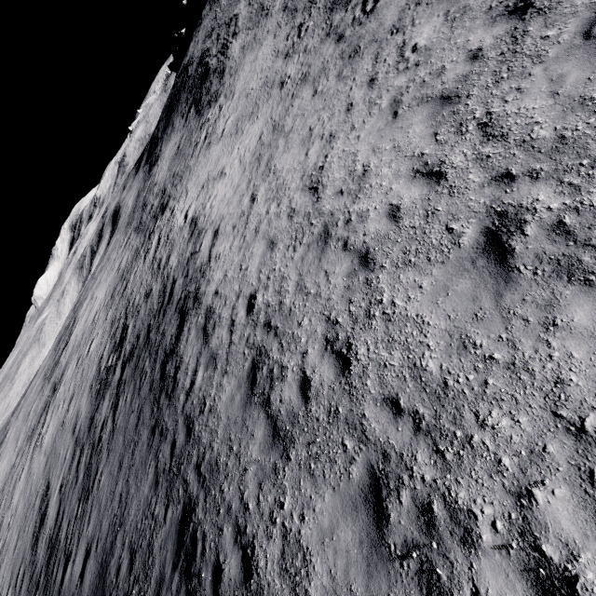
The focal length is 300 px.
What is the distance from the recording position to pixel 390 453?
4352mm

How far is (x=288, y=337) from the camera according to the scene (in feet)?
23.4

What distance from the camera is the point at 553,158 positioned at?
4465 millimetres

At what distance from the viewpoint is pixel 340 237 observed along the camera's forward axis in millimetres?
7320

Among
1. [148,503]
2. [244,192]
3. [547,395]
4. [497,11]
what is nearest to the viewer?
[547,395]

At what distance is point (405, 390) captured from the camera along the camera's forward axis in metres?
4.56

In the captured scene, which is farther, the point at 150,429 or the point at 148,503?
the point at 150,429

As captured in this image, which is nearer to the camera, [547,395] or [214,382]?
[547,395]

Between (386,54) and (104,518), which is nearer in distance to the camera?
(386,54)

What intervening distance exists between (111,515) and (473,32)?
18534mm

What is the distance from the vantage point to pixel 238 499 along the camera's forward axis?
246 inches

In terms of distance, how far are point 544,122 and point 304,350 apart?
229 inches

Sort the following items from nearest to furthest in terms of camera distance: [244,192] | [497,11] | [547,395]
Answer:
[547,395] < [497,11] < [244,192]

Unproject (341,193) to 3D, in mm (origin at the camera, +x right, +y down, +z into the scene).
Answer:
(1182, -2859, 8133)

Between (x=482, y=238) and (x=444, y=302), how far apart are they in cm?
117

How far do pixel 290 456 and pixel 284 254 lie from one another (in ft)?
17.7

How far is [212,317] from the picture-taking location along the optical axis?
10.7 m

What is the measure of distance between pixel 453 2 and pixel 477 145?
6.06 meters

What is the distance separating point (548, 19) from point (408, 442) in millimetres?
8131

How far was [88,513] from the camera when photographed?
1302 cm

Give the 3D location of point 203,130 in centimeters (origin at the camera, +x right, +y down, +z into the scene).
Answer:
(-925, -1635, 2916)

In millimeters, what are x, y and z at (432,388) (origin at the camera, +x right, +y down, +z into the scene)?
(1939, 1308, 4293)

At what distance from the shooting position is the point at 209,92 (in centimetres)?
3512
